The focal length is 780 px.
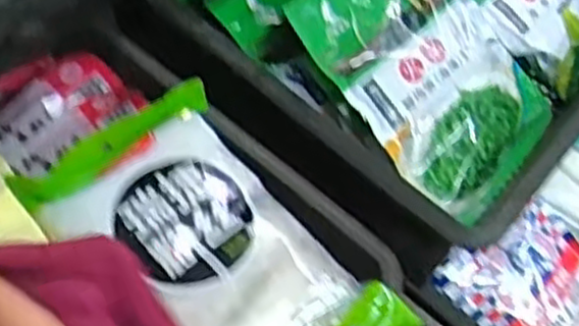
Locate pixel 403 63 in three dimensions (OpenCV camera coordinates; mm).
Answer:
(95, -82, 634)

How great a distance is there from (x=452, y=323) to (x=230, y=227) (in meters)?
0.355

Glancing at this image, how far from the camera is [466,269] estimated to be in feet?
2.623

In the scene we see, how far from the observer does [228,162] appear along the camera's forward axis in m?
0.570

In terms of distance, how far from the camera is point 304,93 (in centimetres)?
66.2

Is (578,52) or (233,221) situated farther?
(578,52)

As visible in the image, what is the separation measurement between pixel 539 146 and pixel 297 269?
0.283 m

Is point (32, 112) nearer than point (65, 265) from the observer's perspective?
No

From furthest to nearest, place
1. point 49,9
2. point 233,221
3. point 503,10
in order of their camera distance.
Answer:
point 503,10
point 233,221
point 49,9

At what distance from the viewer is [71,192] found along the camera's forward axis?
1.781 ft

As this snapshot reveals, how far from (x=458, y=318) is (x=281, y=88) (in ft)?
1.074

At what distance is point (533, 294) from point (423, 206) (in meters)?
0.285

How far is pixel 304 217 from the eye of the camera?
1.896 ft

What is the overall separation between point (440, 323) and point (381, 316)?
25.7 cm

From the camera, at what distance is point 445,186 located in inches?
25.27

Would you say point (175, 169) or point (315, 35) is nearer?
point (175, 169)

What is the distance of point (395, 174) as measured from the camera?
0.616 metres

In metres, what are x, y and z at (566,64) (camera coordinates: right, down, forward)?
(0.281, -0.100, 0.758)

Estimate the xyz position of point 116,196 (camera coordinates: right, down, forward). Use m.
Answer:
(-0.113, 0.022, 0.534)

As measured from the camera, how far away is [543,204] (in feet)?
2.746

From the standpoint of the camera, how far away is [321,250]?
1.824 feet

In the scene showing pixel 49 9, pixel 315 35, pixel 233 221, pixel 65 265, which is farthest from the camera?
pixel 315 35

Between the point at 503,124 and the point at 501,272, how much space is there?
206 millimetres
